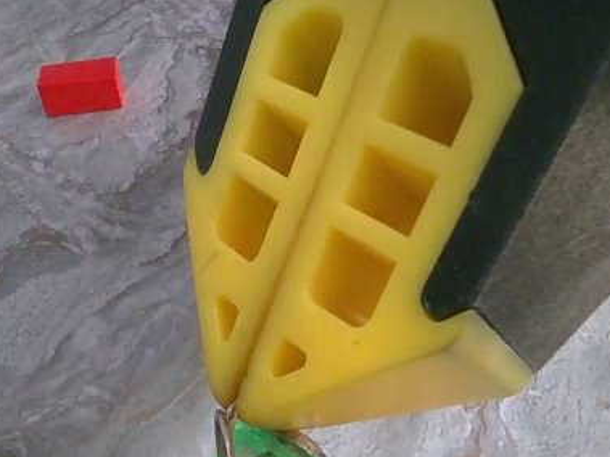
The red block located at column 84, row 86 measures 4 centimetres across.
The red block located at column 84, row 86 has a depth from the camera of 48 centimetres.
